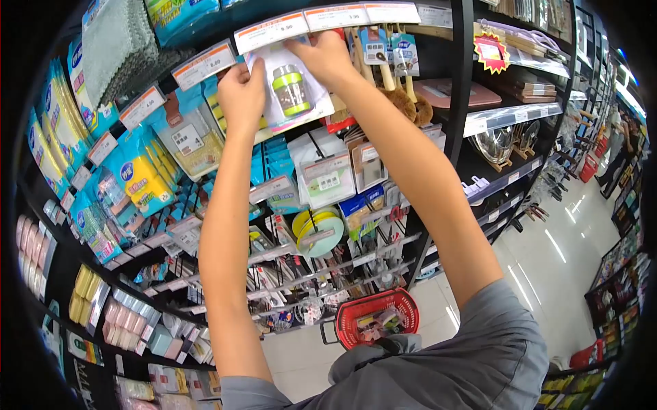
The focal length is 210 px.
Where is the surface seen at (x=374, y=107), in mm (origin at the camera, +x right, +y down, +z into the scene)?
(47, -119, 232)

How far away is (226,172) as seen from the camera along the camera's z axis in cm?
23.7

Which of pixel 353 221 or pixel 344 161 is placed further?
pixel 353 221

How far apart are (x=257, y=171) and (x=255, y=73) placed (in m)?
0.329

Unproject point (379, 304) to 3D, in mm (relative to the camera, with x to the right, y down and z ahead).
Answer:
(273, 620, 1192)

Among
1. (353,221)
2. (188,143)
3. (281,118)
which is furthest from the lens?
(353,221)

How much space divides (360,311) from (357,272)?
272 millimetres

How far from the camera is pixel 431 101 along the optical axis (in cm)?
48.1

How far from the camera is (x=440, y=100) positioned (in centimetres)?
48.9

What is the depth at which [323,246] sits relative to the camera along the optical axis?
731 millimetres

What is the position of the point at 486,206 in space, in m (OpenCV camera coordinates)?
(0.793, 0.005, 0.904)

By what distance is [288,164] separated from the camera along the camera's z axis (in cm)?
50.3

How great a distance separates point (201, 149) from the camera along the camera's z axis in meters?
0.380

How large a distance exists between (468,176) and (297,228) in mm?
699

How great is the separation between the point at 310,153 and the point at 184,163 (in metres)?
0.309

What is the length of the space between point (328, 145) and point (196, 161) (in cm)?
32.5

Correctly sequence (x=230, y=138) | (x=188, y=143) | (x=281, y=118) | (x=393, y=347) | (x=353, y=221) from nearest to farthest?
1. (x=230, y=138)
2. (x=281, y=118)
3. (x=188, y=143)
4. (x=393, y=347)
5. (x=353, y=221)

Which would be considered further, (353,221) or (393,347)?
(353,221)

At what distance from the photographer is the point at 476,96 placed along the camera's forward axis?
1.587 ft

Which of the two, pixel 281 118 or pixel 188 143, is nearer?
pixel 281 118

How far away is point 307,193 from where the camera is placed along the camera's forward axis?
536mm

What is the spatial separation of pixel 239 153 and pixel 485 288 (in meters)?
0.341

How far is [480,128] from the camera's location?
0.411 meters
